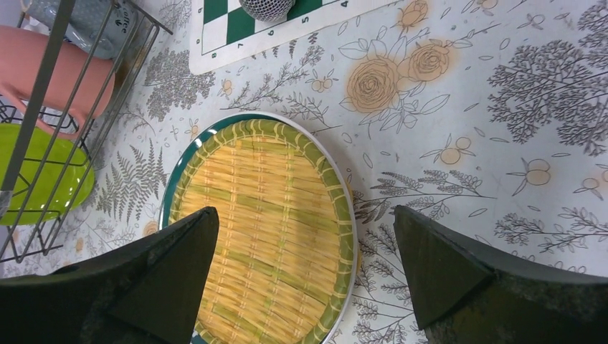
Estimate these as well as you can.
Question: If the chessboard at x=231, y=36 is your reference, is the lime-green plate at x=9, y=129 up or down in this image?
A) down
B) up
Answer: A

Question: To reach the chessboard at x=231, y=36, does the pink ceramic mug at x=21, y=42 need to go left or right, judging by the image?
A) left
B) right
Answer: B

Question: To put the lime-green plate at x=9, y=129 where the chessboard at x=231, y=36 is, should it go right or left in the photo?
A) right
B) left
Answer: A

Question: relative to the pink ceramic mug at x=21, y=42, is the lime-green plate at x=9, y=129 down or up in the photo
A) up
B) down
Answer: B

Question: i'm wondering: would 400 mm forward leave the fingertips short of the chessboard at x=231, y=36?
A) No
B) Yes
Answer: A

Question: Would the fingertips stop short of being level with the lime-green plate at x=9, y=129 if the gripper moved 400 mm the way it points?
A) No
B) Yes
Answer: A

